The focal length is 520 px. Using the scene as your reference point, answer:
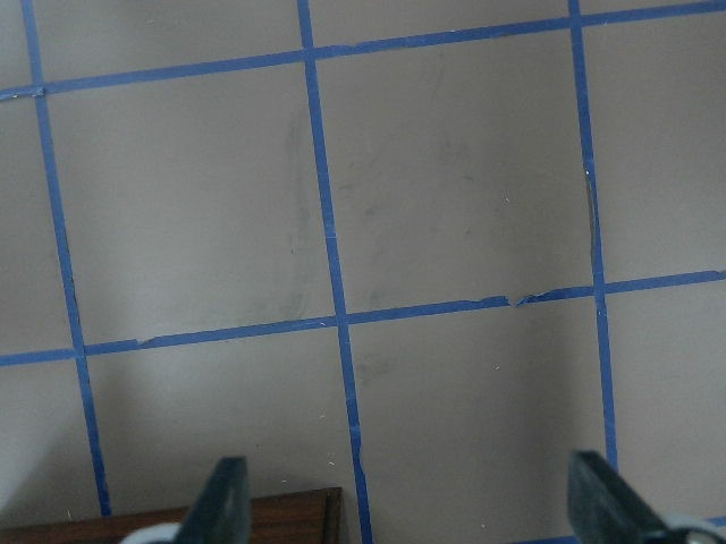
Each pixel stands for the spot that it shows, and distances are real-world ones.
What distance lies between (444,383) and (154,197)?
315 millimetres

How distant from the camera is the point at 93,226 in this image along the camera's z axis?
47.6 cm

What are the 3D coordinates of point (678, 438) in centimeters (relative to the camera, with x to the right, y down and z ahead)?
(29.1, 16.0, 49.1)

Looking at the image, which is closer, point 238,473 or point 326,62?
point 238,473

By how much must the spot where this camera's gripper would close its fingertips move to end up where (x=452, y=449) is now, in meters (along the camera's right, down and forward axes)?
(0.067, 0.110, 0.333)

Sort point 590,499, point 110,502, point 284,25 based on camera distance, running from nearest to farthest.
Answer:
point 590,499
point 284,25
point 110,502

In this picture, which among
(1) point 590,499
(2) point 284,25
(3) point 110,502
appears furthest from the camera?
(3) point 110,502

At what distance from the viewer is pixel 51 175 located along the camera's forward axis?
47.2 centimetres

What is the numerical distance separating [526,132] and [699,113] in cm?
15.6

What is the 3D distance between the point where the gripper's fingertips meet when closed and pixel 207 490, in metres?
0.061

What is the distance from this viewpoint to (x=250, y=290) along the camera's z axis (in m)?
0.481

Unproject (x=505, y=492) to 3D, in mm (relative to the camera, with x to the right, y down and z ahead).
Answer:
(128, 212, 495)

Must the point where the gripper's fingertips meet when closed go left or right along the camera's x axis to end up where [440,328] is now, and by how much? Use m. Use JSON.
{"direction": "right", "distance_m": 0.055}

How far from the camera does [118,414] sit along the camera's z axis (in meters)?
0.490

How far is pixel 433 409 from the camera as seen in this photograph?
49.0 centimetres

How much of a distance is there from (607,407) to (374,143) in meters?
0.326

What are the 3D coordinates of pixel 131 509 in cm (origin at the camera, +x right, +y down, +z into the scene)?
(-22.7, 22.9, 49.7)

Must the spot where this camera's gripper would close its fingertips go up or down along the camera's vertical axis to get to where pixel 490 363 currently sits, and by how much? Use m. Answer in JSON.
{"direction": "down", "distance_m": 0.028}

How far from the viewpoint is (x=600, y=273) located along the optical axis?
0.479 meters

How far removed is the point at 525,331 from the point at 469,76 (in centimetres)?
23.6

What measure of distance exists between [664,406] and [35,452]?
1.946 ft

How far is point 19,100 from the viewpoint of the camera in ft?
1.532

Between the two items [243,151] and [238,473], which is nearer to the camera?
[238,473]

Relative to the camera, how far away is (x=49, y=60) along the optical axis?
464 millimetres

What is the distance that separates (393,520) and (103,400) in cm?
29.5

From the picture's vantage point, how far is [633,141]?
1.542ft
